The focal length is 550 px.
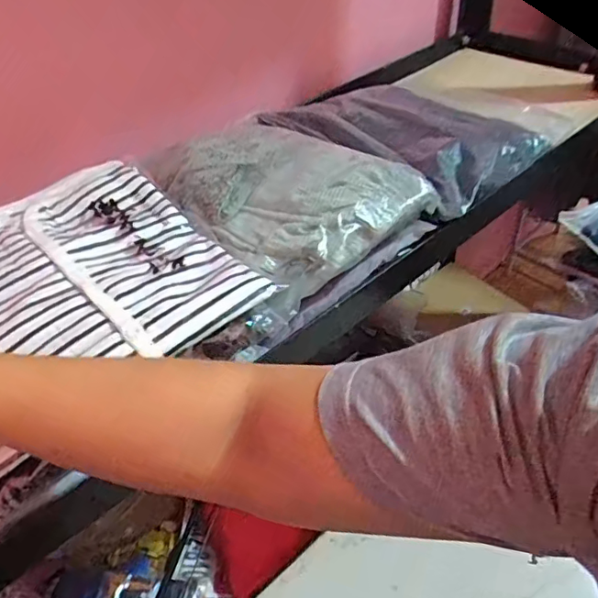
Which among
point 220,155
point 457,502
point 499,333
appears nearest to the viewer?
point 457,502

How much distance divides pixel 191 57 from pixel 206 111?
17.0 cm

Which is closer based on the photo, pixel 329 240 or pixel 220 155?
pixel 329 240

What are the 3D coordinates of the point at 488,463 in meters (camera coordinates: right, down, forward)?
(0.079, 0.069, 0.229)

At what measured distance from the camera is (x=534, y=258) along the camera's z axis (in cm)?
181.4

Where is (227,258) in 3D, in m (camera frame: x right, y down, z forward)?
(-0.068, -0.039, 0.521)

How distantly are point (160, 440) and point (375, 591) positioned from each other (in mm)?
341

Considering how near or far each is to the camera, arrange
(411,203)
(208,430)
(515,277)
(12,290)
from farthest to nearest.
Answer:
1. (515,277)
2. (411,203)
3. (12,290)
4. (208,430)

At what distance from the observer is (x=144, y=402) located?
1.066 feet

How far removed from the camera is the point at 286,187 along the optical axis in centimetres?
57.2

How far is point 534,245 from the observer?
1.79 metres

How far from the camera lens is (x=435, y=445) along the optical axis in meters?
0.24

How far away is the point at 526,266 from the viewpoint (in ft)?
5.92

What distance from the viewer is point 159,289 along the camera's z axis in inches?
18.50

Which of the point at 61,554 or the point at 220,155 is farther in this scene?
the point at 61,554

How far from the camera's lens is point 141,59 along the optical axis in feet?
3.61

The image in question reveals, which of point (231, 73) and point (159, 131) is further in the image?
point (159, 131)

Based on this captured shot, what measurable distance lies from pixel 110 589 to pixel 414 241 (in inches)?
32.77

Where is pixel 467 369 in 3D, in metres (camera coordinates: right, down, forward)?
(0.077, 0.032, 0.250)

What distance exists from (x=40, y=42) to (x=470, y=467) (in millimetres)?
1259

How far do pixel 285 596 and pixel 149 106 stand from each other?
41.56 inches

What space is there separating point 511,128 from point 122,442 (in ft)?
2.07

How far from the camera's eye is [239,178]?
602mm
